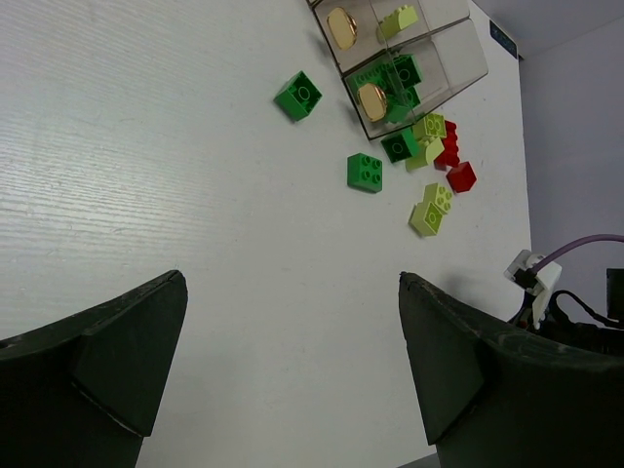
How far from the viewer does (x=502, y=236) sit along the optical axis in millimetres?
628

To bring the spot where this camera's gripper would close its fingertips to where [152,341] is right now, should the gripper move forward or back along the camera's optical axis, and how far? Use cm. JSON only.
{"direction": "back", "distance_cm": 3.2}

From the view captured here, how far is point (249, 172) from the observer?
344mm

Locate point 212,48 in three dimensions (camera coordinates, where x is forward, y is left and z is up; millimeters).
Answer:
(333, 81, 166)

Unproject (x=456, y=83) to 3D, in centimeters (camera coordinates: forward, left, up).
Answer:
(56.6, -22.7, 23.0)

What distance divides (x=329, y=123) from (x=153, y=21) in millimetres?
189

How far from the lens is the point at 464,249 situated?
0.553 metres

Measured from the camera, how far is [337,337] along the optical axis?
0.387 meters

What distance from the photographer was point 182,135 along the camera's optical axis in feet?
1.014

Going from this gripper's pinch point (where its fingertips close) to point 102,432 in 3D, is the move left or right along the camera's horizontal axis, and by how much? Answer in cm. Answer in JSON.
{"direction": "left", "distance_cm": 4.2}

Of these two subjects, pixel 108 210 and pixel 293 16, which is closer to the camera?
pixel 108 210

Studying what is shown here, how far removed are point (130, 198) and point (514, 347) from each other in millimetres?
270

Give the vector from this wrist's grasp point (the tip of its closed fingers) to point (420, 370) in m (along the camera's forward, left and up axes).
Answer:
(-0.030, -0.042, -0.025)

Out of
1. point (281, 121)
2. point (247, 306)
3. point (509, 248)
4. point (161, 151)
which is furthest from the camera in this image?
point (509, 248)

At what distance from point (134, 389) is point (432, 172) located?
491mm

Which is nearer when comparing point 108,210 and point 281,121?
point 108,210

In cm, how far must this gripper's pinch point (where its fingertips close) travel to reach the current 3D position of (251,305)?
19.1

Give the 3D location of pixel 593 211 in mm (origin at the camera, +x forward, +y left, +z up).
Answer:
(675, -515, 47)

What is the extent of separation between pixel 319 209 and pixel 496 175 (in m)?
0.402

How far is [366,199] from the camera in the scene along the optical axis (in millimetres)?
435

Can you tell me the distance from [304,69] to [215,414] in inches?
13.27

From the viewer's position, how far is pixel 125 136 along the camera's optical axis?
28.2 cm

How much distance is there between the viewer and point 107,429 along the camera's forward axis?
92 millimetres

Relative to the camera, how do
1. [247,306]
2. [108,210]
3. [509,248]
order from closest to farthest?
1. [108,210]
2. [247,306]
3. [509,248]

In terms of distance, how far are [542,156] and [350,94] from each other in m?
0.526

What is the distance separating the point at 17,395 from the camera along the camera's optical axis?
6.3 cm

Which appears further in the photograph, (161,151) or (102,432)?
(161,151)
